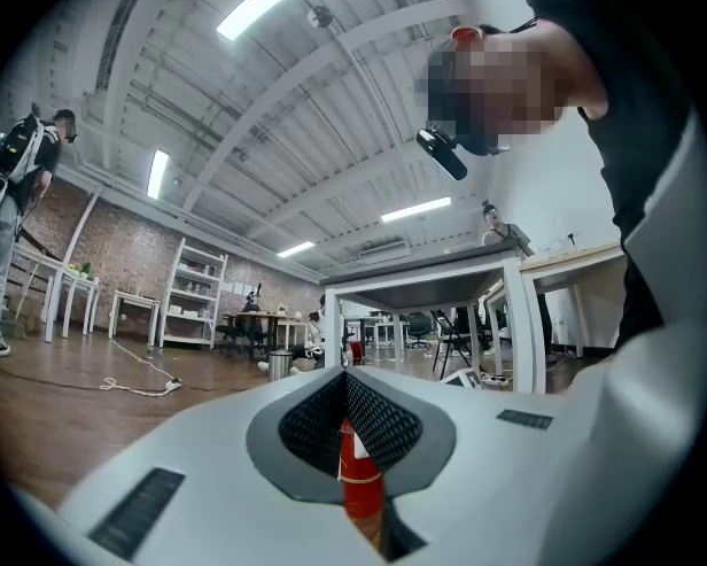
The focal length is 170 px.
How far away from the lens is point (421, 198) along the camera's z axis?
3.063 meters

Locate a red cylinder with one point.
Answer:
(359, 475)

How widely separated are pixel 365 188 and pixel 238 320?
327.5cm

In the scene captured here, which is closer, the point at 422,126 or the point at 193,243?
the point at 422,126

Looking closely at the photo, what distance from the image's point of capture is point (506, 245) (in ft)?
1.445

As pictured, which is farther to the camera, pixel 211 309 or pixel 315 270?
pixel 315 270

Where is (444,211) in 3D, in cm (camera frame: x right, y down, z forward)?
(186.2, -143.7, 315.9)

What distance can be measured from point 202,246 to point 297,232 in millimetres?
2276

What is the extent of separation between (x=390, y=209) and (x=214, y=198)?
3596 millimetres

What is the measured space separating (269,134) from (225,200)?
1495mm

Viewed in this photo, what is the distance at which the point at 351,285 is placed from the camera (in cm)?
69.8

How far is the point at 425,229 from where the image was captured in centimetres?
409.5

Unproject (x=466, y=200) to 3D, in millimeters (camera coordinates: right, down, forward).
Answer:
(2287, -1650, 2958)

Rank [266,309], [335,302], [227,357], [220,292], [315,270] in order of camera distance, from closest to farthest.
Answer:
[335,302], [227,357], [220,292], [266,309], [315,270]

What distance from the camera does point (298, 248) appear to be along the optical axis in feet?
12.217

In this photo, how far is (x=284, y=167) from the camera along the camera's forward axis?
7.419ft

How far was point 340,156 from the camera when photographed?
220.0cm

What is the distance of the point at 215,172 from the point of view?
2084mm
